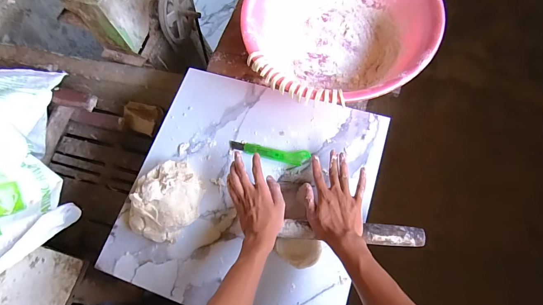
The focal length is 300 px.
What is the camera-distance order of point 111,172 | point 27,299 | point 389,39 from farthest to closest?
point 111,172, point 27,299, point 389,39

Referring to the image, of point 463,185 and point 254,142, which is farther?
point 463,185

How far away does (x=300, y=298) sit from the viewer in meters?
0.555

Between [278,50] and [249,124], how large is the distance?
202 mm

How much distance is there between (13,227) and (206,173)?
573 millimetres

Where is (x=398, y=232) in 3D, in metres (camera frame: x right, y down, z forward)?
(0.226, 0.142, 0.529)

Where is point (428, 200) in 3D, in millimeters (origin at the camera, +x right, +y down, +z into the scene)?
(763, 234, 1450)

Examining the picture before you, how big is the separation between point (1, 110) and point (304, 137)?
79.6cm

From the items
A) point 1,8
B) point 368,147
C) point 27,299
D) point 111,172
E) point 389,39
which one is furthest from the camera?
point 1,8

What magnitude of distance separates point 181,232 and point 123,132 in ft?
2.059

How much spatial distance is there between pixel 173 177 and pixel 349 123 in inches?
15.31

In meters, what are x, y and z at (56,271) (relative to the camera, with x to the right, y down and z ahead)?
(-0.577, 0.319, 0.800)

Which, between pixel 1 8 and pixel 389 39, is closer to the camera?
pixel 389 39

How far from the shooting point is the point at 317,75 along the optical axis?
71.0 cm

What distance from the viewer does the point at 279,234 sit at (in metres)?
0.551

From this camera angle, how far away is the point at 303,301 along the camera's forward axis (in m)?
0.554

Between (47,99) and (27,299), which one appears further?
(47,99)

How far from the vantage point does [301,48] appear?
0.733 meters

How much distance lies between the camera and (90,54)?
5.284ft

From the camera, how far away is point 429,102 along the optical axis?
1.464m

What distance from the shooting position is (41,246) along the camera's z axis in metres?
0.808

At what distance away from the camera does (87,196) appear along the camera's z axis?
103.9 centimetres

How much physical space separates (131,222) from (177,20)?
706mm
